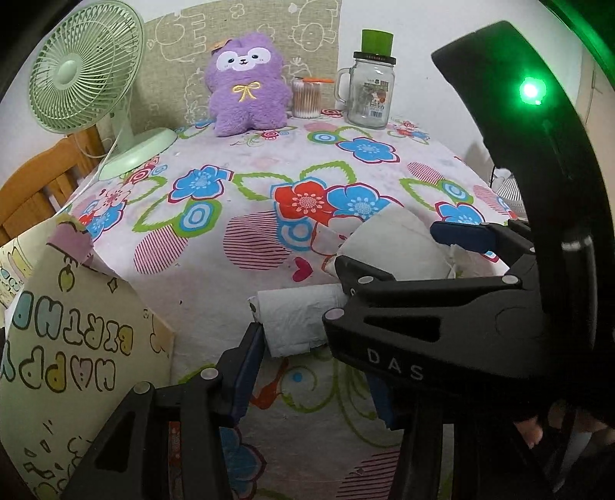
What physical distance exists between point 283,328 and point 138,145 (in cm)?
42.0

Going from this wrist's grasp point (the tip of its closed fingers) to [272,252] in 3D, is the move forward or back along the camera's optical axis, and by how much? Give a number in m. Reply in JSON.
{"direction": "forward", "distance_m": 0.036}

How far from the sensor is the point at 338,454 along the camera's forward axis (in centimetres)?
8.8

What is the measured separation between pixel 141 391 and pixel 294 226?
0.153m

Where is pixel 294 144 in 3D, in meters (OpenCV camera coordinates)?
(-0.020, -0.167, 0.288)

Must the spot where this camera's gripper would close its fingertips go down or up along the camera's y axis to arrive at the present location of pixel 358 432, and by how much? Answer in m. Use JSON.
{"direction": "down", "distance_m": 0.046}

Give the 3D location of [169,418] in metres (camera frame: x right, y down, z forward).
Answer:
(-0.050, 0.053, 0.061)

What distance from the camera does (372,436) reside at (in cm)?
9.3

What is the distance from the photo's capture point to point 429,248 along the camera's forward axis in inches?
5.80

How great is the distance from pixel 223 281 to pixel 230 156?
0.199 m

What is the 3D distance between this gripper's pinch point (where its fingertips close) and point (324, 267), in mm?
47

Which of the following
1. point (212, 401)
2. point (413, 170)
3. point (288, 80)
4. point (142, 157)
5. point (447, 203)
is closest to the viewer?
point (212, 401)

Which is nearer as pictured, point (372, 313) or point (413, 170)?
point (372, 313)

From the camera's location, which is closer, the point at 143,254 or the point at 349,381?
the point at 349,381

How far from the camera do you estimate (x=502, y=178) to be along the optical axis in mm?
451

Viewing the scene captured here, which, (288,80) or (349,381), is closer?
(349,381)

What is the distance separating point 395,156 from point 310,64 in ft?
0.978

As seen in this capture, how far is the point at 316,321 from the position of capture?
0.118 m

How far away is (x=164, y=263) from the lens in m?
0.158

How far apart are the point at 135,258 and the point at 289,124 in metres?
0.319

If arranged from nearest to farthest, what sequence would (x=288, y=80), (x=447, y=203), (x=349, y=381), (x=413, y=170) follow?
1. (x=349, y=381)
2. (x=447, y=203)
3. (x=413, y=170)
4. (x=288, y=80)

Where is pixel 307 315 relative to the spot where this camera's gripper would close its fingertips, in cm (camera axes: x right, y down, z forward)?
(-0.1, -1.1, -1.3)

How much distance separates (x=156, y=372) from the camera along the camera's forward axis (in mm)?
91

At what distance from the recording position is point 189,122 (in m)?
0.393

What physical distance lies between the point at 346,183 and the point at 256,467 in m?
0.240

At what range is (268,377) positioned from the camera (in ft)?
0.371

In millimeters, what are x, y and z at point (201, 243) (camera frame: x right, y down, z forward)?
(-85, -20, 171)
